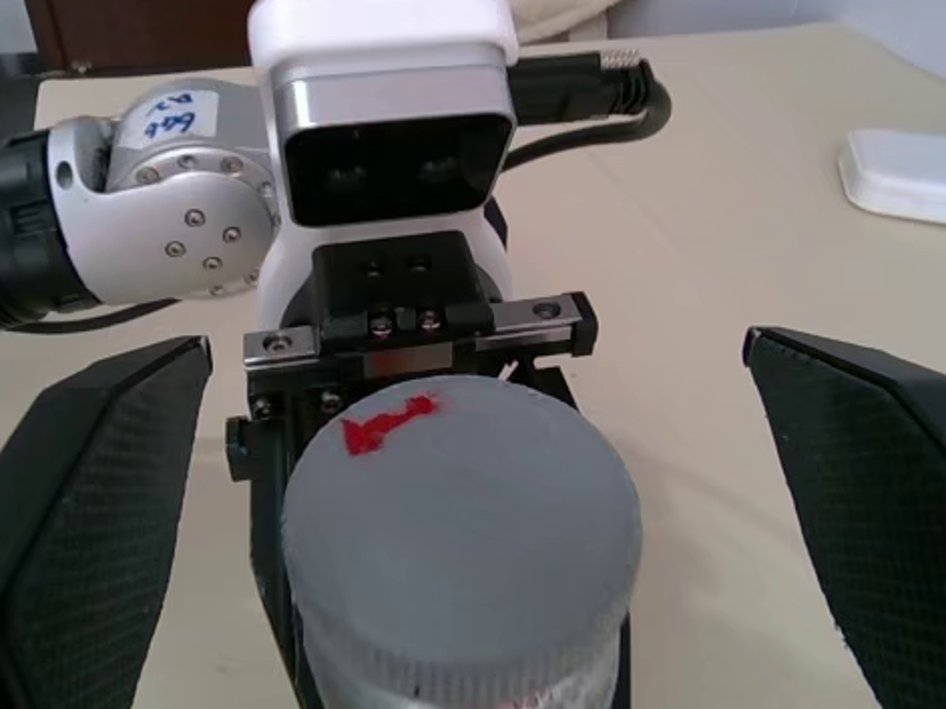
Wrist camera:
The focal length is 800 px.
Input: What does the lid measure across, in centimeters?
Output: 4.5
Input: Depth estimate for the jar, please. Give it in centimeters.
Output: 8.9
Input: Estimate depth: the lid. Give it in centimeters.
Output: 9.8
